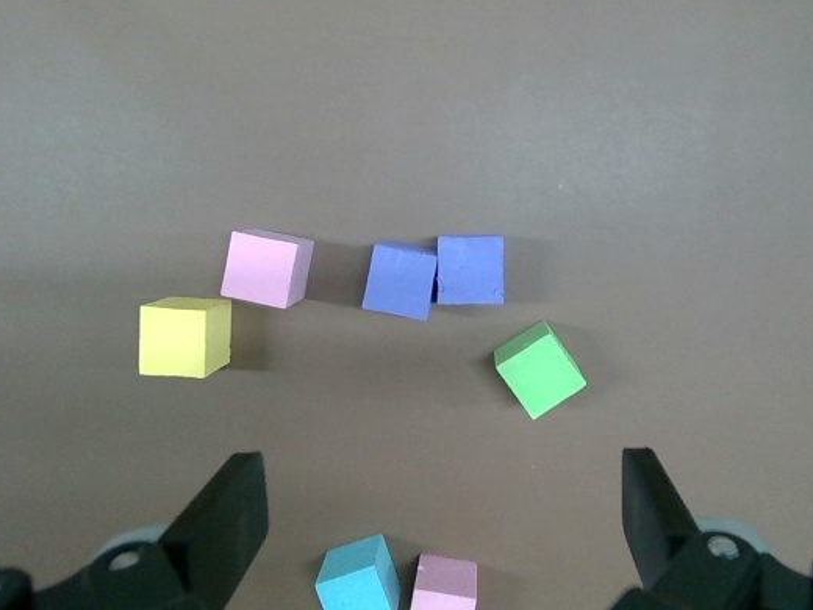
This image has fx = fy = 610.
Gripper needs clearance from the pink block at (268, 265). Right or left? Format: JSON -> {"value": "right"}
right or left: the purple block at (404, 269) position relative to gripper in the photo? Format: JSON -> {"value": "left"}
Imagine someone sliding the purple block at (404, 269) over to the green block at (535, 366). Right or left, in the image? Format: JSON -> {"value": "right"}
